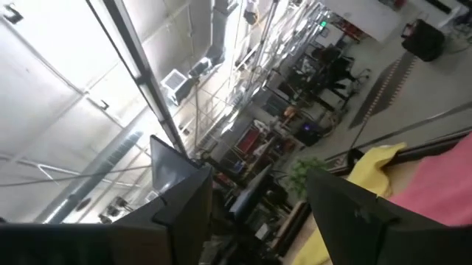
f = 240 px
Seen from the wrist camera, the pink towel seen at <436, 196> is offset from the fingertips by 28.9 cm right.
The axial distance from the jaws to the pink towel seen at <436, 196> is 20.5 cm.
